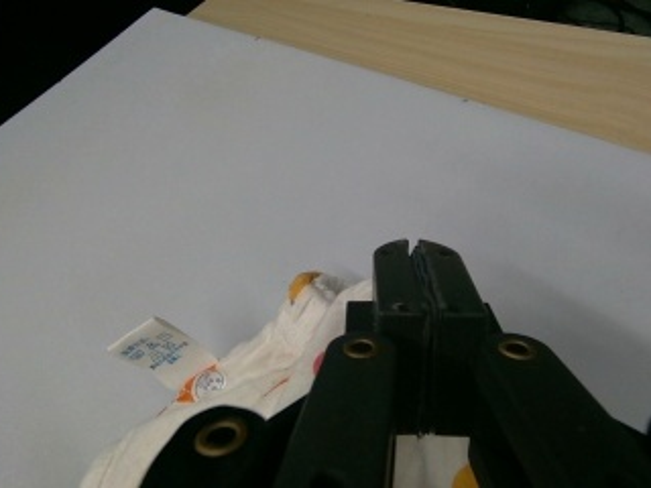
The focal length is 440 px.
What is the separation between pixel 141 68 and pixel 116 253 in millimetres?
221

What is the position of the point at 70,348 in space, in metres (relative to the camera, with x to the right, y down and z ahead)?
(-0.123, 0.051, 0.226)

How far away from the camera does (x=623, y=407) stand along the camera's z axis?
0.388 ft

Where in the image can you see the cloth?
[273,375]

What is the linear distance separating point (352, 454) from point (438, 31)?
0.311 m

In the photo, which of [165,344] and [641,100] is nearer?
[165,344]

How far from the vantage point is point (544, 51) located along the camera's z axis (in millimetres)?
249

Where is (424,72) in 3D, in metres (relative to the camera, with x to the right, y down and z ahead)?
(0.064, -0.112, 0.282)

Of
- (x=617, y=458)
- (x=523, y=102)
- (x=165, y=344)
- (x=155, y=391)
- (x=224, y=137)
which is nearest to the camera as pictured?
(x=617, y=458)

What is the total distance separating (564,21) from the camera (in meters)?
1.209

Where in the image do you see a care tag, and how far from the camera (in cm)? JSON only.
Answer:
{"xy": [163, 354], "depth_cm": 15.5}

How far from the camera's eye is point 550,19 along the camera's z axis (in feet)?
3.897

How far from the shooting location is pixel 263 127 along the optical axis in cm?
27.4

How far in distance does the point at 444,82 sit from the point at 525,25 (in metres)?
0.065

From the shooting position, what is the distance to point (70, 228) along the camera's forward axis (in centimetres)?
29.5

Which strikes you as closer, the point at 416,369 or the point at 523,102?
the point at 416,369

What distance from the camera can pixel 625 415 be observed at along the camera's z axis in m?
0.117

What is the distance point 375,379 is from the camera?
0.065 meters

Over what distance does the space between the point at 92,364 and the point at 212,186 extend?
110 mm
